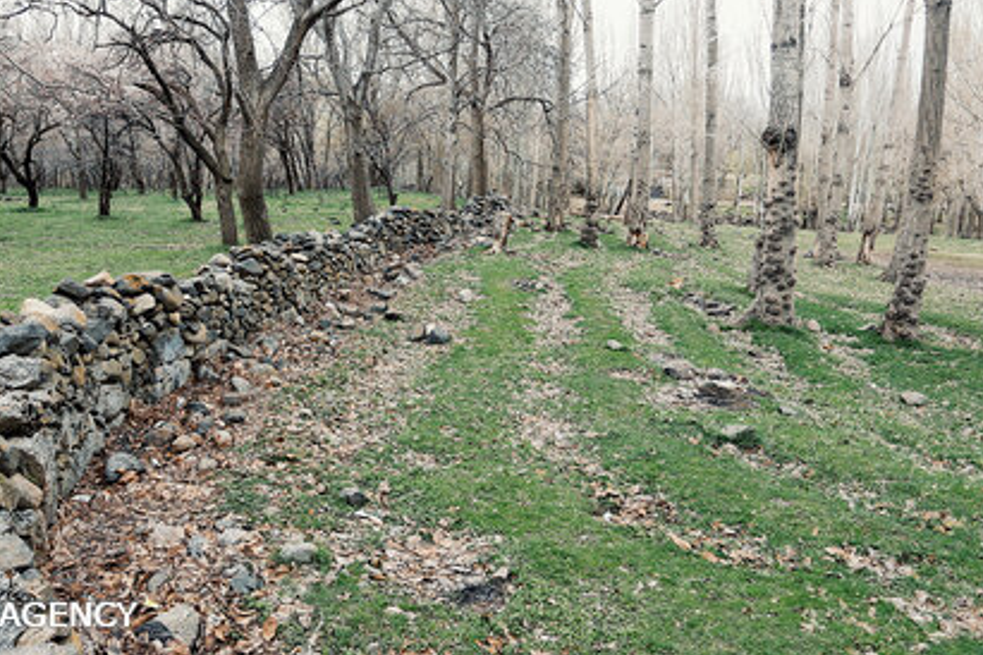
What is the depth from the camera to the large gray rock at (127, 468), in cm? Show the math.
Opposite edges: (104, 467), (145, 467)
Physical size parallel to the image plane: about 30.0 cm
Size in pixels = 145 - 104 = 41 px
Focal length: about 650 px
Depth = focal length * physical size / size in pixels = 650 * 30.0 / 41 = 475.6 cm
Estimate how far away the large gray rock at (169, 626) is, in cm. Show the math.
Opposite edges: (137, 629), (201, 629)
Physical size parallel to the image plane: about 31.4 cm
Size in pixels = 201 - 137 = 64 px
Depth = focal length * physical size / size in pixels = 650 * 31.4 / 64 = 318.9 cm
